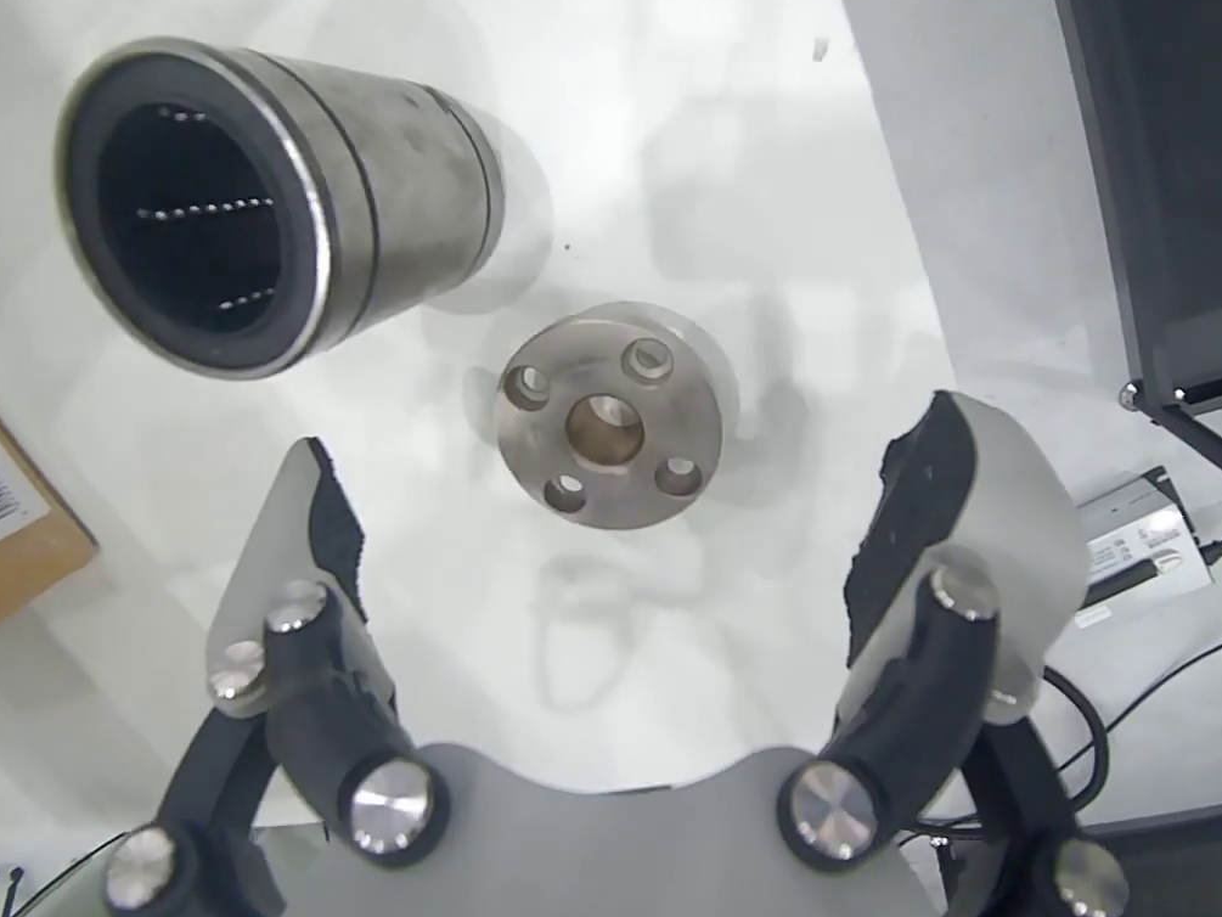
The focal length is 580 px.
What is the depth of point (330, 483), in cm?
10.4
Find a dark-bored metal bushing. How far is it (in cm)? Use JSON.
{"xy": [345, 170], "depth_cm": 8.4}
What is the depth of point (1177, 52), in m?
0.499
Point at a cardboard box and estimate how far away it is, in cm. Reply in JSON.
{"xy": [10, 550], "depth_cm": 19.5}
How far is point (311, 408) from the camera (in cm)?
17.9
